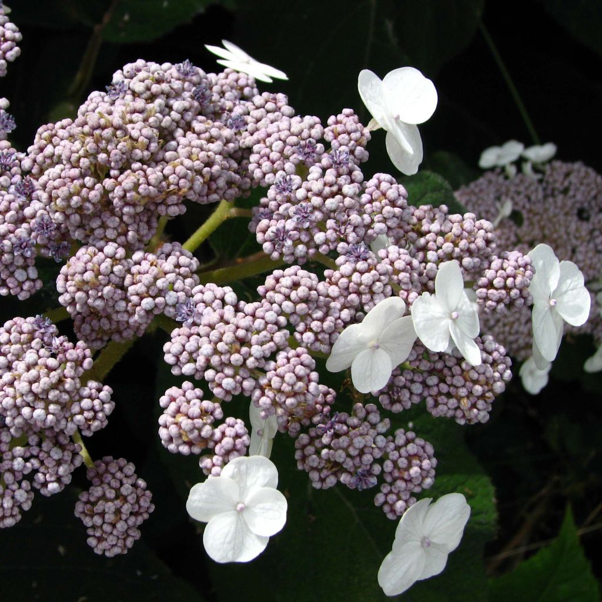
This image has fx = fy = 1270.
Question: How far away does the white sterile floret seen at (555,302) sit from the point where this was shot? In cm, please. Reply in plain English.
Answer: The estimated depth of the white sterile floret seen at (555,302) from the camera is 31.8 centimeters.

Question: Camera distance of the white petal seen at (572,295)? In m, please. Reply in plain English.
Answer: From where the picture was taken, the white petal seen at (572,295) is about 0.324 meters away.

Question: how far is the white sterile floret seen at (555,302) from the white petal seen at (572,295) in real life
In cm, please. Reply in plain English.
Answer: As the crow flies, the white petal seen at (572,295) to the white sterile floret seen at (555,302) is 0.8 centimeters.

